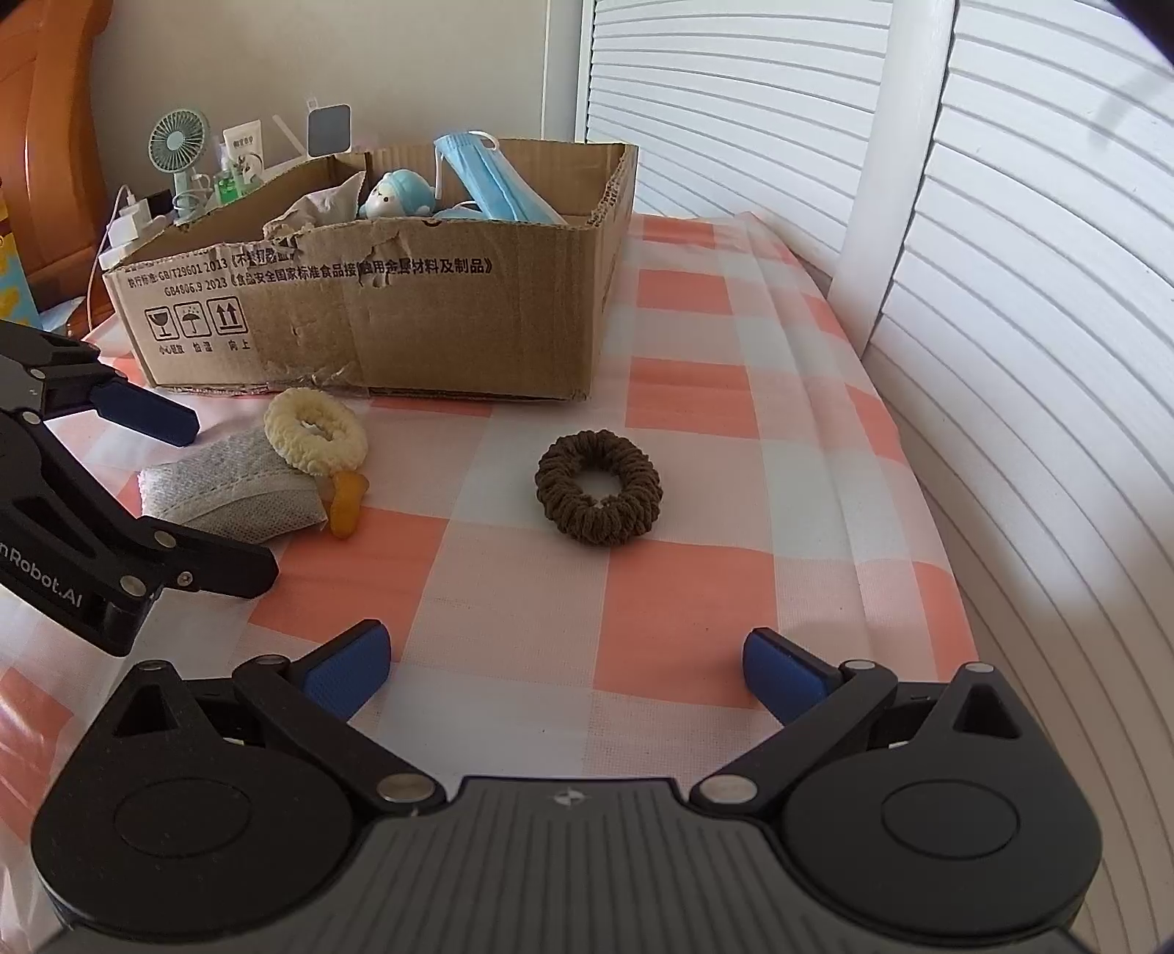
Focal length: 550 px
Question: What does the brown scrunchie measure across?
1. 0.04 metres 2. 0.01 metres 3. 0.07 metres 4. 0.02 metres
Answer: 1.

Question: Depth-wise, which is further back, the brown scrunchie or the blue face mask located at column 503, row 197?
1. the blue face mask 2. the brown scrunchie
Answer: 1.

